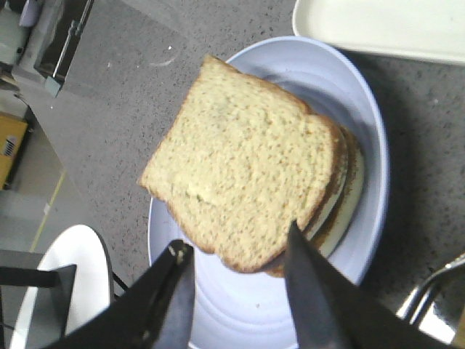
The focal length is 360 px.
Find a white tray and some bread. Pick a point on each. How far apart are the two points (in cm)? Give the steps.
White tray: at (418, 29), depth ≈ 20.5 cm
Bread: at (245, 163), depth ≈ 21.0 cm
Difference across the image ≈ 12.4 cm
Depth difference = 21.0 - 20.5 = 0.5 cm
Straight-line distance = √(difference across the image² + depth difference²) = √(12.4² + 0.5²) = 12.4 cm
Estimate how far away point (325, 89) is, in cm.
24.1
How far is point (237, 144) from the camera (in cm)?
21.7
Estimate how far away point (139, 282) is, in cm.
8.3
